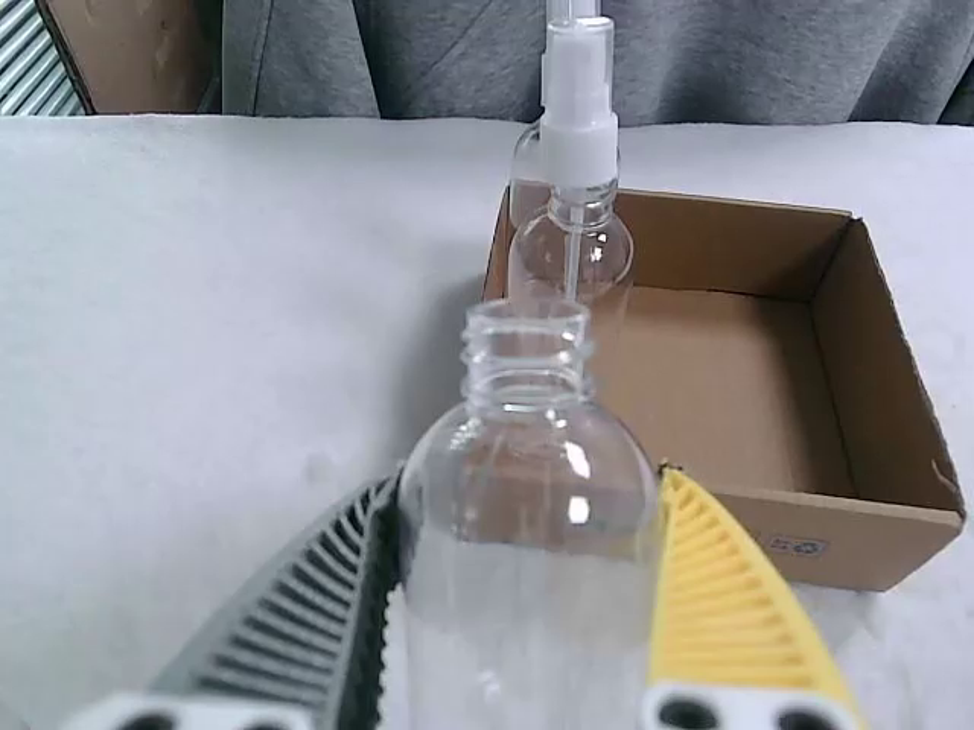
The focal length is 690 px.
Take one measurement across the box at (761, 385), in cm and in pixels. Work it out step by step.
Actual size ≈ 18.1 cm
Opposite edges: (692, 197), (836, 588)
Size in the image = √((836 - 692)² + (588 - 197)²) = 417 px
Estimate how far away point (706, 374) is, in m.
0.323
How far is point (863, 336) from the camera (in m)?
0.298
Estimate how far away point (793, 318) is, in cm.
34.8
